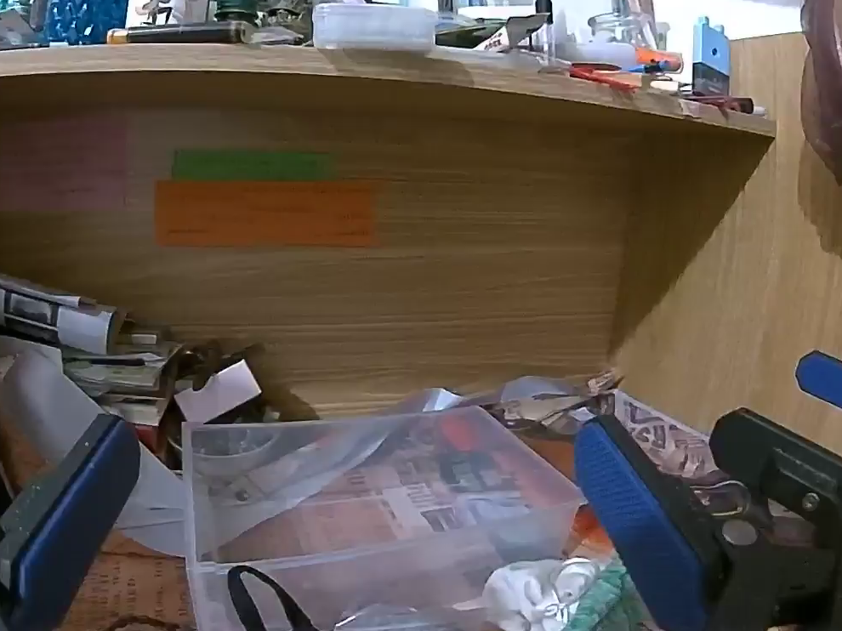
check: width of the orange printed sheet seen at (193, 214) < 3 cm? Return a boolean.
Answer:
False
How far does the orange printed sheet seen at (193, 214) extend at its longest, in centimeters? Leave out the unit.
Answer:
20.9
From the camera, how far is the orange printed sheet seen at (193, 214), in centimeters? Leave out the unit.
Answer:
46.8
